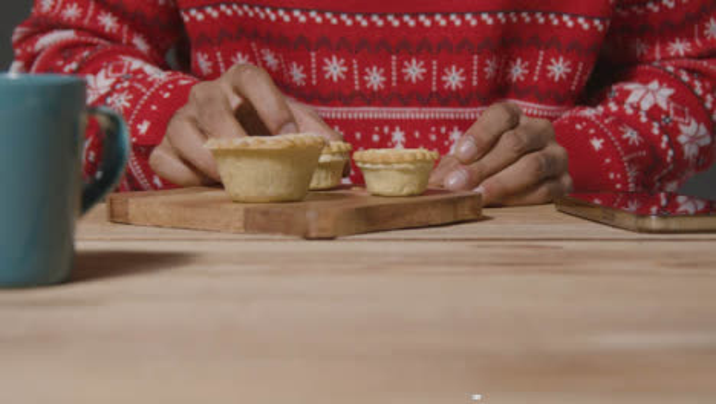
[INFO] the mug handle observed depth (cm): 65.7
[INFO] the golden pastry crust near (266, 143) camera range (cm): 83.4
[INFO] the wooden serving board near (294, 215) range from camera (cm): 76.9
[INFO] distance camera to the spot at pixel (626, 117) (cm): 122.9
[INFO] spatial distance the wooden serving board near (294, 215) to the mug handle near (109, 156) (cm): 14.5
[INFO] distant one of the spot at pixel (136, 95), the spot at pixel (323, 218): spot at pixel (136, 95)
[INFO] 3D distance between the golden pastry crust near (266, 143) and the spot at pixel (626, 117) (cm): 50.3
